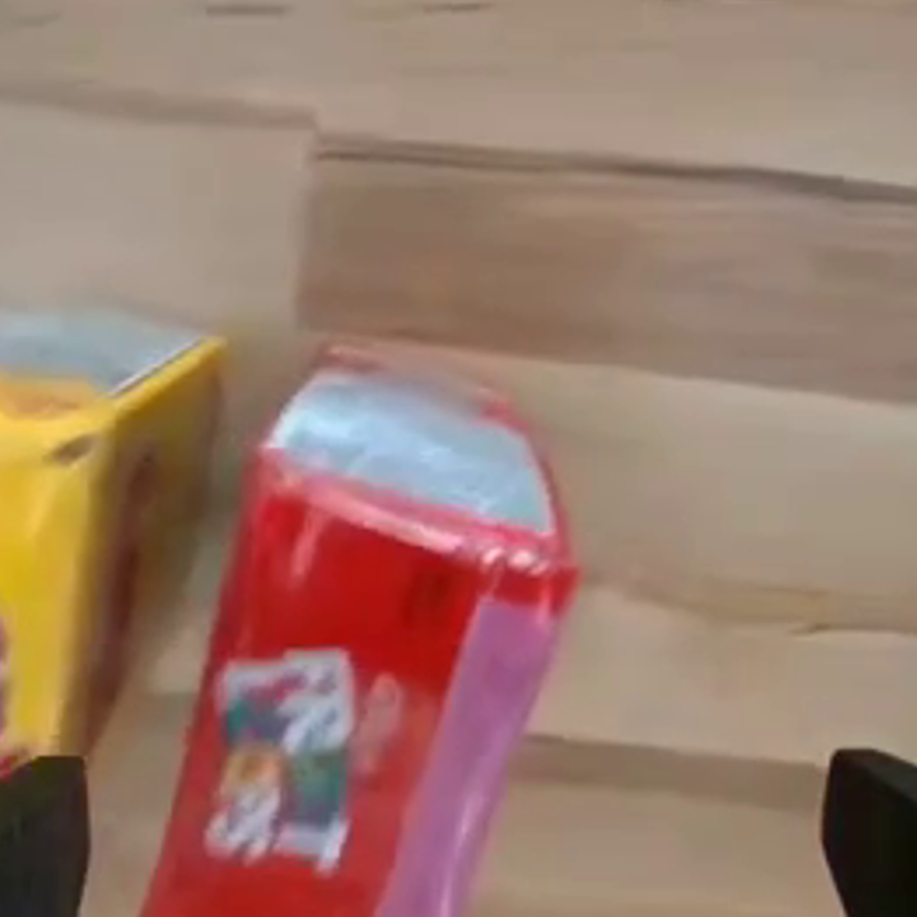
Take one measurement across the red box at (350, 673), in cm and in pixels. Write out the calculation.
Real span ≈ 3.9 cm
Edge pixels: (216, 639), (525, 717)
Apparent span = √((525 - 216)² + (717 - 639)²) = 319 px
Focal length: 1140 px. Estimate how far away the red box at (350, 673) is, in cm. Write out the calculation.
Depth = focal length × real span / apparent span = 1140 × 3.9 / 319 = 13.9 cm
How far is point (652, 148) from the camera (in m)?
0.229
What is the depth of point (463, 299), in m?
0.240
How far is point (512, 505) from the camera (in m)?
0.143
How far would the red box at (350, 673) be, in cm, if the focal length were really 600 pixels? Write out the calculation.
Depth = focal length × real span / apparent span = 600 × 3.9 / 319 = 7.3 cm
